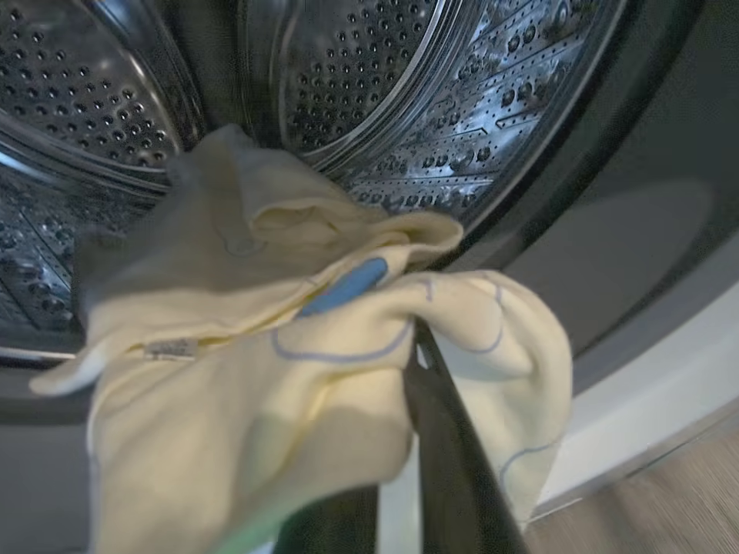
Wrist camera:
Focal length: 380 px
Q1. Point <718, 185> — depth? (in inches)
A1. 3.6 in

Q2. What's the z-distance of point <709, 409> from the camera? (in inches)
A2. 5.9 in

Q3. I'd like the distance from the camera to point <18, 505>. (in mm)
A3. 123 mm

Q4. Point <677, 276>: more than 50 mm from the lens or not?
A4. yes

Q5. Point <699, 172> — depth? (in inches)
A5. 3.8 in

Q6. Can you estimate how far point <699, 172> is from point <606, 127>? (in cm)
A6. 4.4 cm

